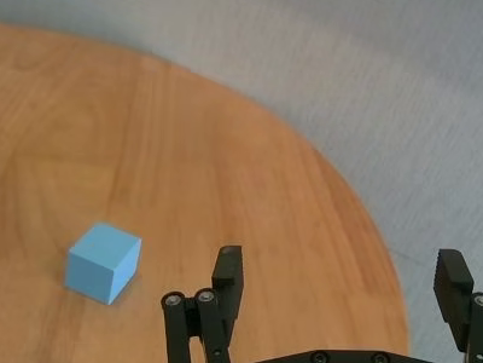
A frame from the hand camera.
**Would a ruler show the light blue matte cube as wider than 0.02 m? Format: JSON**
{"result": true}

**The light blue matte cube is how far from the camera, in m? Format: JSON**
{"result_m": 0.268}

